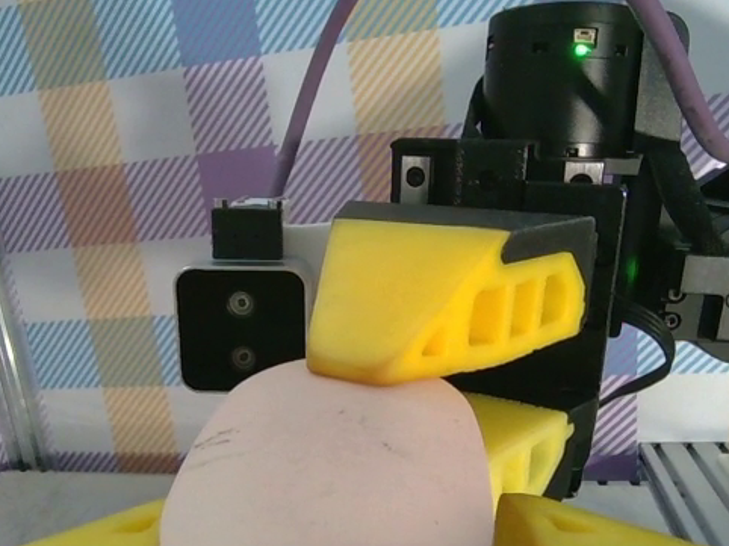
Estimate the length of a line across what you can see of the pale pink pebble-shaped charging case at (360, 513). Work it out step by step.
Actual span ≈ 3.9 cm
Opposite edges: (164, 513), (492, 513)
Span in the image = 492 - 164 = 328 px
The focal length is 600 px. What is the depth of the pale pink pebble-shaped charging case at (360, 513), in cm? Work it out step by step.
Depth = focal length × actual span / span in the image = 600 × 3.9 / 328 = 7.1 cm
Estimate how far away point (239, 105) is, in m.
0.612
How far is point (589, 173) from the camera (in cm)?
15.4
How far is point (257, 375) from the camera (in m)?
0.096
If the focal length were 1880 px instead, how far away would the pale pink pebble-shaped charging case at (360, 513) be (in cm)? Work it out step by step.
Depth = focal length × actual span / span in the image = 1880 × 3.9 / 328 = 22.4 cm
